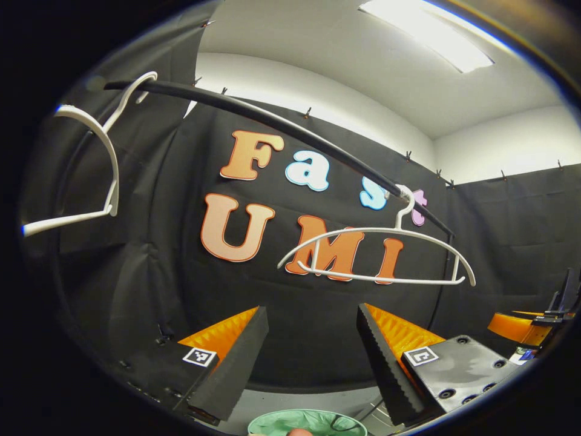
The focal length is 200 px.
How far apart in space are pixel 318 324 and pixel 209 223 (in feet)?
2.420

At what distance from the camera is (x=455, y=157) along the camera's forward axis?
58.04 inches

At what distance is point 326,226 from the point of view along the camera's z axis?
2.900 ft

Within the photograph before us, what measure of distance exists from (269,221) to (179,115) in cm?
87.3

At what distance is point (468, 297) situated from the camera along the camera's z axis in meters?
0.593

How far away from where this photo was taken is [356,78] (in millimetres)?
1397

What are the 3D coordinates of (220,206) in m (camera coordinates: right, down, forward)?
(-0.321, -0.061, 0.846)

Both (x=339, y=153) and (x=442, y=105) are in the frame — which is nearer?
(x=339, y=153)

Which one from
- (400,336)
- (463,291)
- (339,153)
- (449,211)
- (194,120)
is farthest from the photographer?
(449,211)

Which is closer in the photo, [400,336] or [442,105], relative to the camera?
[400,336]

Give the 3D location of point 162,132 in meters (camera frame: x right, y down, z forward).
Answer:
(-0.663, -0.484, 0.727)

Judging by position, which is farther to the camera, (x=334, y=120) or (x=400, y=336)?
(x=334, y=120)

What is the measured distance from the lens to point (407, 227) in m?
0.930

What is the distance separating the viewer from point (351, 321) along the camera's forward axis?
2.614 ft

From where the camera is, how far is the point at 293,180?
919mm

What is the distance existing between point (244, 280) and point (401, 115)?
7.875 ft

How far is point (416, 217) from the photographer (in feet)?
3.119

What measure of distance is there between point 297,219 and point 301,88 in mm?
1370

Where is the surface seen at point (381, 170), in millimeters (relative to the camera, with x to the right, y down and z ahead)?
(520, -317, 1000)

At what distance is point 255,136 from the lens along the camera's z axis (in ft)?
3.053

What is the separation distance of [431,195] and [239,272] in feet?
4.321

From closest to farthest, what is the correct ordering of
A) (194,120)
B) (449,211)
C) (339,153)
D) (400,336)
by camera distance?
(400,336) < (339,153) < (194,120) < (449,211)

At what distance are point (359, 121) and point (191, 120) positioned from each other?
4.494 ft
